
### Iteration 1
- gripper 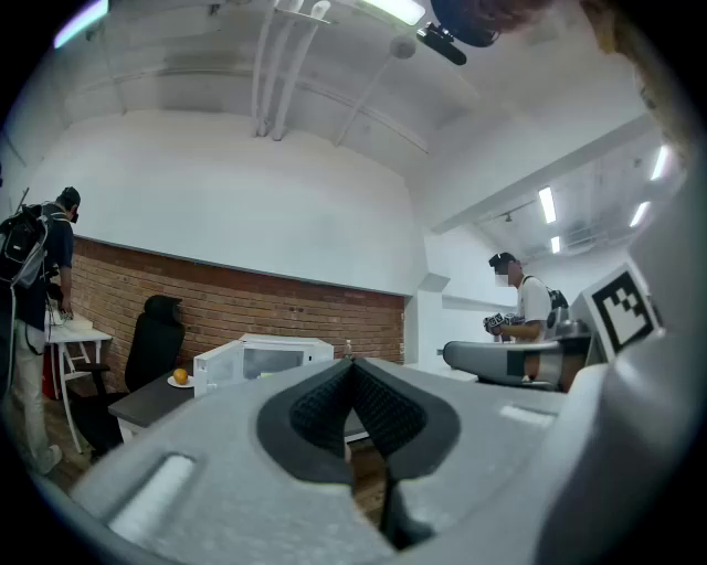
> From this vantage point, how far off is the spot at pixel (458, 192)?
Looks like 139 centimeters.
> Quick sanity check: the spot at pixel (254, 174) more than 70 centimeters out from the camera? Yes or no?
Yes
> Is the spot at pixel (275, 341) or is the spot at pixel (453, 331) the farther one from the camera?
The spot at pixel (453, 331) is further.

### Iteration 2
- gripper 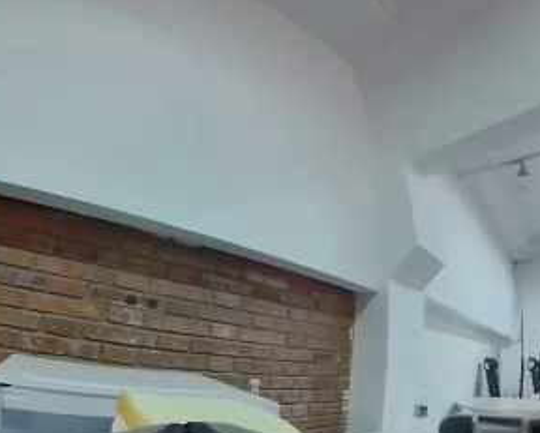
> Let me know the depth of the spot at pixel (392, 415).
Its depth is about 115 centimeters.
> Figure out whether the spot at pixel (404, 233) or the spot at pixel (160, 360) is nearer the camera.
The closer one is the spot at pixel (160, 360).
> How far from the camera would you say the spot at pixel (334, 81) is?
Somewhere near 187 centimeters.
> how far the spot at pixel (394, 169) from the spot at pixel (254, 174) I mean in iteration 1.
Looks like 177 centimeters.
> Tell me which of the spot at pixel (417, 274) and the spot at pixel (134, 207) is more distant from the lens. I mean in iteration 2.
The spot at pixel (417, 274) is further.
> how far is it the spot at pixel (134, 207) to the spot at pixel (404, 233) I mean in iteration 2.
Around 124 centimeters.
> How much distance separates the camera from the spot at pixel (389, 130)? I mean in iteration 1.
The depth is 149 centimeters.
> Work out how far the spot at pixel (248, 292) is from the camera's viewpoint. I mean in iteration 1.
About 110 centimeters from the camera.
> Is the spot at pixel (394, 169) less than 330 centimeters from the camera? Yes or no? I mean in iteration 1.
Yes
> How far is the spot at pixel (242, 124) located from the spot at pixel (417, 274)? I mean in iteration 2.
115 centimeters or so.
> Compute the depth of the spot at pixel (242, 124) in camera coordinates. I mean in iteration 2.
Roughly 116 centimeters from the viewpoint.
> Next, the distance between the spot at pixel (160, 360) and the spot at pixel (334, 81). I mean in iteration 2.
Just about 189 centimeters.
